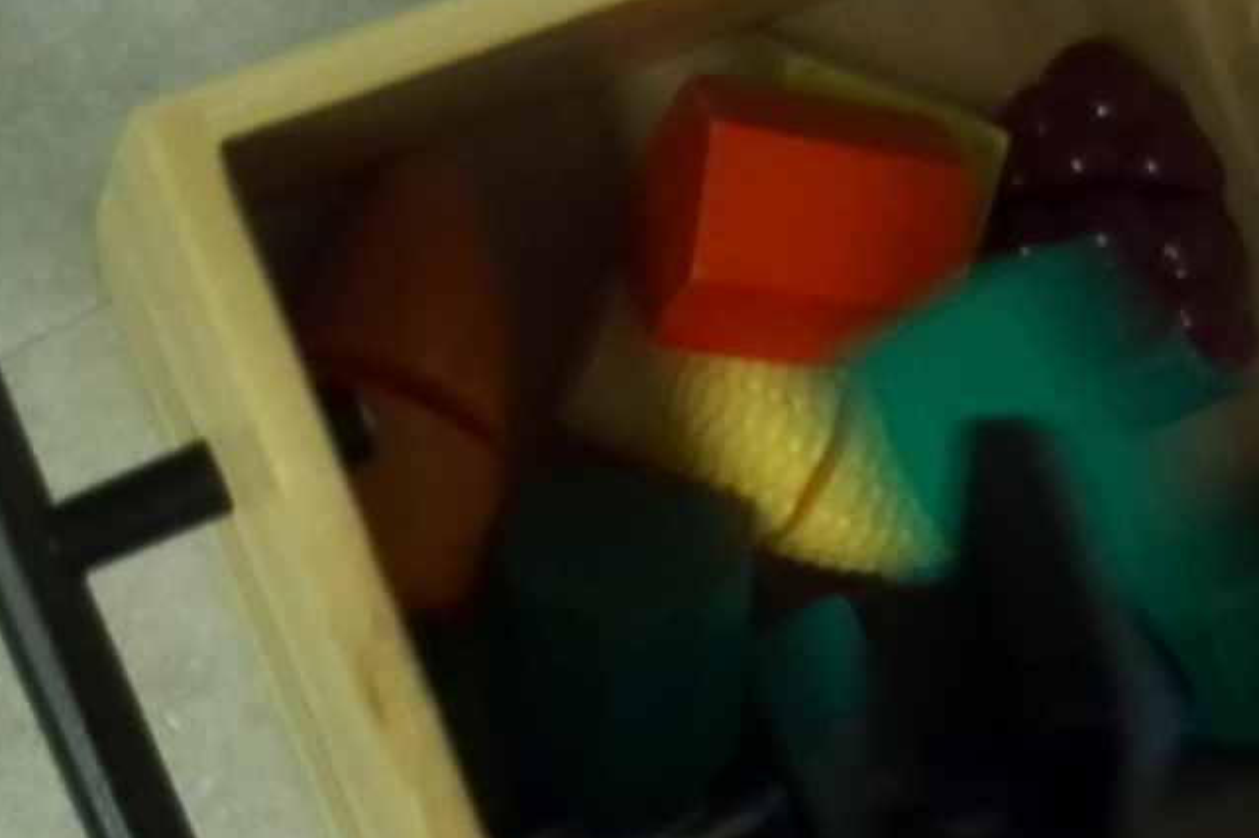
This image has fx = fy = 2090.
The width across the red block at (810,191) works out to 4.8 cm.
